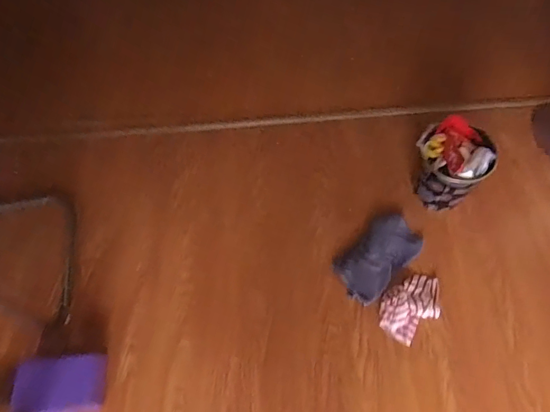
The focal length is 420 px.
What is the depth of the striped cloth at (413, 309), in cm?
124.9
